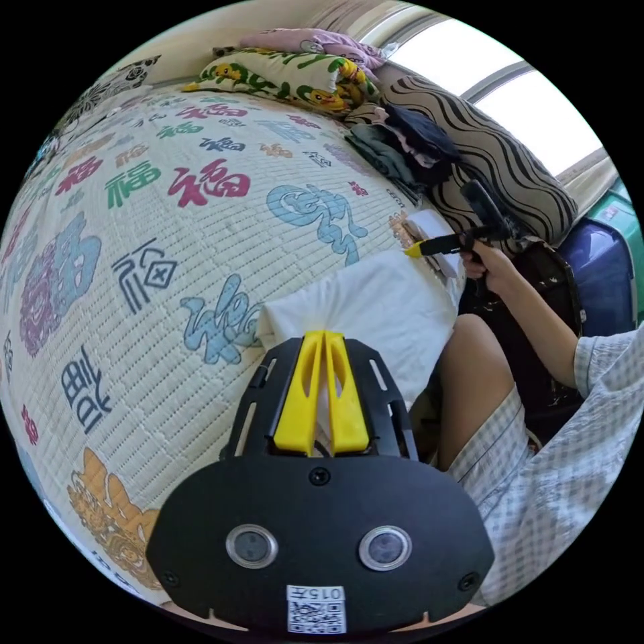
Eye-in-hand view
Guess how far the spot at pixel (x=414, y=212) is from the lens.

That's 0.586 meters.

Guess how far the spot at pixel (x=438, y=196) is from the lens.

That's 0.770 meters.

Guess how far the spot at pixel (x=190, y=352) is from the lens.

That's 0.177 meters.

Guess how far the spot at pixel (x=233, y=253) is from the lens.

That's 0.228 meters.

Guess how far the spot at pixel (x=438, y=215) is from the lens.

That's 0.657 meters.

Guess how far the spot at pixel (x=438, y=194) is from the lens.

That's 0.763 meters.

